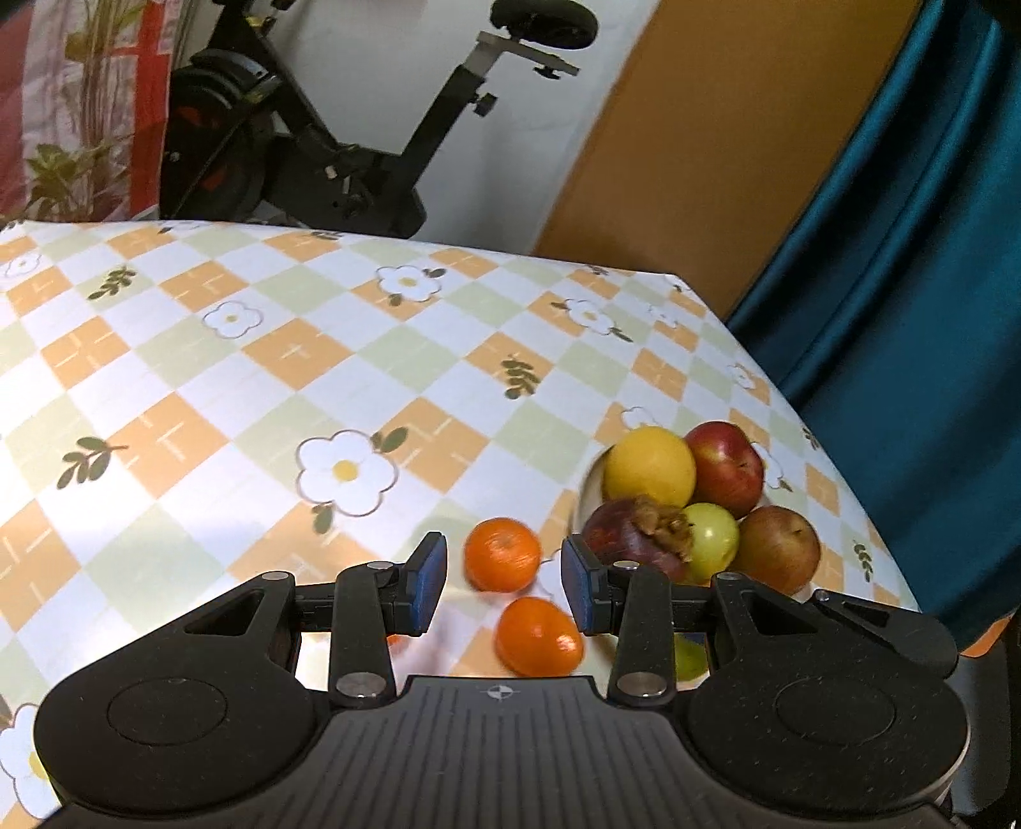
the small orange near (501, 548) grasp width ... 3.6 cm.
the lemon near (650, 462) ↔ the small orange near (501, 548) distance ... 10.0 cm.
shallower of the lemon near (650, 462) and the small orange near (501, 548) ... The small orange.
